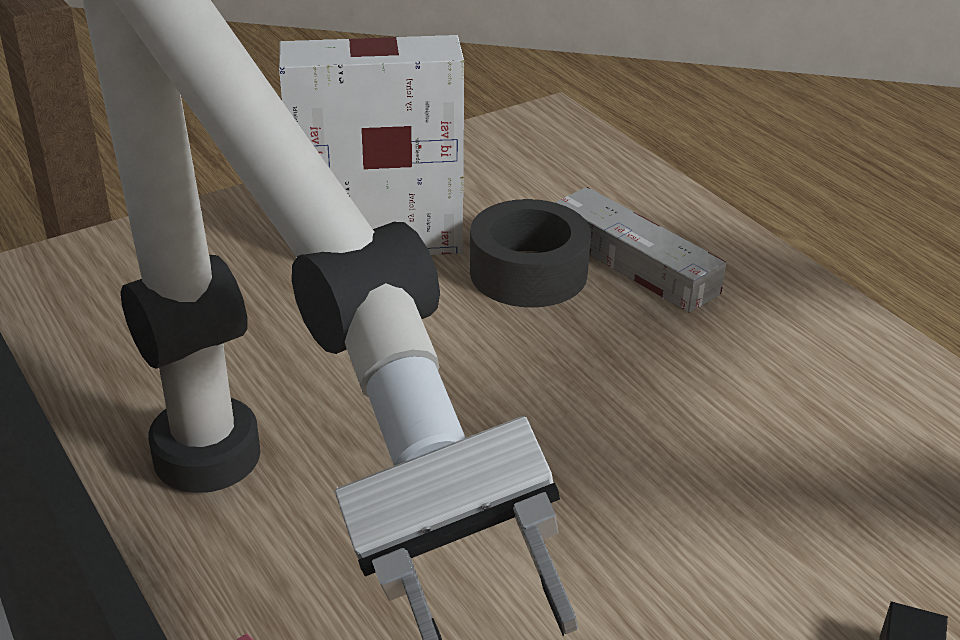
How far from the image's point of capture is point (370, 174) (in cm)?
115.6

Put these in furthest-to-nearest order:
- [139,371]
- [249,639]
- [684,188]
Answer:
[684,188] → [139,371] → [249,639]

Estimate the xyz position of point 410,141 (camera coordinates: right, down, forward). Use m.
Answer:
(-0.063, -0.163, 1.140)

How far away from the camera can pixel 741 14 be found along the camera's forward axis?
3300 millimetres

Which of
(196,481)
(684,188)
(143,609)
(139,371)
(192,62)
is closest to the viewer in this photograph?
(143,609)

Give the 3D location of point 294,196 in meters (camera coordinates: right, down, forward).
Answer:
(-0.110, -0.073, 0.740)

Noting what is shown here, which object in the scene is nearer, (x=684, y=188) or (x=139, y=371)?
(x=139, y=371)

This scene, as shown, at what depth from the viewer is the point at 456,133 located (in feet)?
3.744

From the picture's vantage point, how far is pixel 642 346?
1.107 m

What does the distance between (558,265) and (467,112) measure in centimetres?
208.5

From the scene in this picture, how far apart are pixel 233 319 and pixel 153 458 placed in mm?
146

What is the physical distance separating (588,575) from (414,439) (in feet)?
0.877

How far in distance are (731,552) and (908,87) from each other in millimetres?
2692

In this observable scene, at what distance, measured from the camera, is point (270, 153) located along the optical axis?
2.418ft

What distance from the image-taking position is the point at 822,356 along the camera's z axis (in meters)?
1.099

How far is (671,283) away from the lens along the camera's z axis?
1.149m

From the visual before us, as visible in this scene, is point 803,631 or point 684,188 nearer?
point 803,631

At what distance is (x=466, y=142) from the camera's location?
1.400 meters

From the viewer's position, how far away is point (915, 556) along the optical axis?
0.912 metres

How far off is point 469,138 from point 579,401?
463mm

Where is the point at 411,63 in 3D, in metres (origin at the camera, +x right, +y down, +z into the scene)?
(-0.060, -0.225, 1.094)

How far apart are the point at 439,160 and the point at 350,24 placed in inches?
97.80
